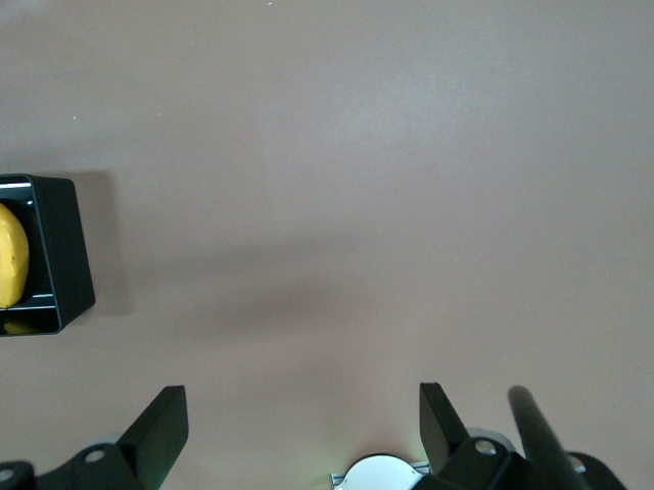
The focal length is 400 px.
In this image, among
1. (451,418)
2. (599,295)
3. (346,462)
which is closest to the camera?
(451,418)

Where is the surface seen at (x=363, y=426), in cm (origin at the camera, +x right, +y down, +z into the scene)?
(6.1, 32.8, 71.9)

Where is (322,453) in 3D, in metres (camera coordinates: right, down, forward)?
(-0.014, 0.387, 0.734)

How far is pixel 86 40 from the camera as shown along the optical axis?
608 mm

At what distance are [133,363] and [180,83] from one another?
49.6cm

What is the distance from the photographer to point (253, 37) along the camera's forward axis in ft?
1.958

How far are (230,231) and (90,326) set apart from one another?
317mm

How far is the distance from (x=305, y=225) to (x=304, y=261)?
0.062 m

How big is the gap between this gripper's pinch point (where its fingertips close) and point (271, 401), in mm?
604

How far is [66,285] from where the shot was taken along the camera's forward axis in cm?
60.4

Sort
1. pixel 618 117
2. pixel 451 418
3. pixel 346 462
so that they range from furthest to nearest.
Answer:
pixel 346 462
pixel 618 117
pixel 451 418

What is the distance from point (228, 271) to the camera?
0.672 m

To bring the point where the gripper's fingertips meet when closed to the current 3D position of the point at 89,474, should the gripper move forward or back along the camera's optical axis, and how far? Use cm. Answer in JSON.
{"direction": "back", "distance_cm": 6.7}

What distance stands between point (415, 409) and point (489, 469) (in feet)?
2.185

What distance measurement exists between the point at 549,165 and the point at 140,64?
2.159 feet

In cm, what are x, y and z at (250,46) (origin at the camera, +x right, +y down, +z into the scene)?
(-12.0, -30.6, 60.0)

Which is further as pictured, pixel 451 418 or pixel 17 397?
pixel 17 397

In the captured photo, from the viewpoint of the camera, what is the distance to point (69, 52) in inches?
24.12

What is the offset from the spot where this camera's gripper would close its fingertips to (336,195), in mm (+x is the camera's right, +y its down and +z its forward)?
(22, -142, 475)

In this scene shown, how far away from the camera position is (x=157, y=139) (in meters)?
0.633

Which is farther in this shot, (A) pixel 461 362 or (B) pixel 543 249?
(A) pixel 461 362

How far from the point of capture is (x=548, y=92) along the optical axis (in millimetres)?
594

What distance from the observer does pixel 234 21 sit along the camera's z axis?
594 millimetres

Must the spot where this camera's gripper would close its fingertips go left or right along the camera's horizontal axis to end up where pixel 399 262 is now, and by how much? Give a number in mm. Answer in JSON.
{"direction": "right", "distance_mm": 126}

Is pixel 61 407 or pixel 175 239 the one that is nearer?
pixel 175 239

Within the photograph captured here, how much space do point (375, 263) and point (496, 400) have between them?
1.086ft

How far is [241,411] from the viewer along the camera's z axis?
2.375 feet
